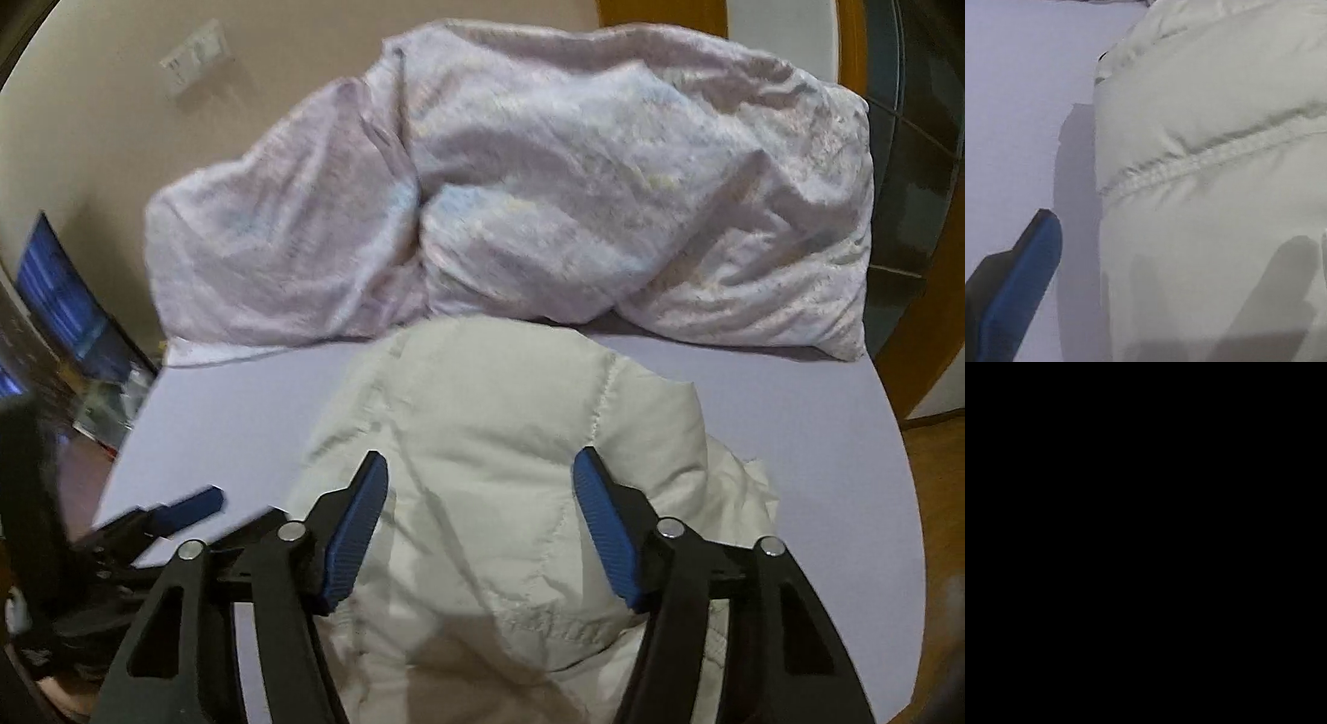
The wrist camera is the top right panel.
Question: Judging by depth only, is pixel (1179, 99) nearer to the viewer than the cream padded jacket at (1283, 157)?
Answer: no

Question: depth check: pixel (1193, 291) vs pixel (1111, 136), which is farther
Answer: Pixel (1111, 136), it's more distant.

Question: How far from the camera would you say pixel (1205, 294) is?
Answer: The depth is 14.0 cm.

Question: Which is farther from the spot the photo was taken from, pixel (1062, 57) or pixel (1301, 106)?
Answer: Pixel (1062, 57) is the farther one.

Question: Pixel (1237, 225) is how far from the camera?
Answer: Somewhere near 14.5 cm.

Question: Give me the direct distance from the cream padded jacket at (1283, 157) to pixel (1237, 225).
Answer: It comes to 3.2 cm.

